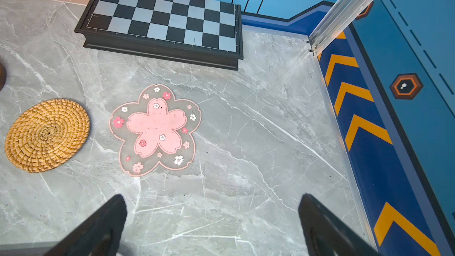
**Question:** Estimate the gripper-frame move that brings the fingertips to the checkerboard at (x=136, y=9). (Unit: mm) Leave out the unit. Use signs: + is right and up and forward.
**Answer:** [-150, 81, 346]

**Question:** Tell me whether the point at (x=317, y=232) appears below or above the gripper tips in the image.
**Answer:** Below

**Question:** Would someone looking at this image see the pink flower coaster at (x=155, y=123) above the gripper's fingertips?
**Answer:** Yes

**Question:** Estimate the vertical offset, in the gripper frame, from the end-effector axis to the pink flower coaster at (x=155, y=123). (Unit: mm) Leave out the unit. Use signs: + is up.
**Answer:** -84

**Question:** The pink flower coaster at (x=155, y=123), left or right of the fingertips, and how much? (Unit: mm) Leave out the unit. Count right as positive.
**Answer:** -94

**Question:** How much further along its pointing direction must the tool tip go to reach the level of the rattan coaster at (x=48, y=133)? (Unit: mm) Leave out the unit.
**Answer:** 162

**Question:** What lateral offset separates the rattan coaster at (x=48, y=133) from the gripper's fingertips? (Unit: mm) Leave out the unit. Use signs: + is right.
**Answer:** -246

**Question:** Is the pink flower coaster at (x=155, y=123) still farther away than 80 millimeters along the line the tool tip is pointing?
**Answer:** Yes

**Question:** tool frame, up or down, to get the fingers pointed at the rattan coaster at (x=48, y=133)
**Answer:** down

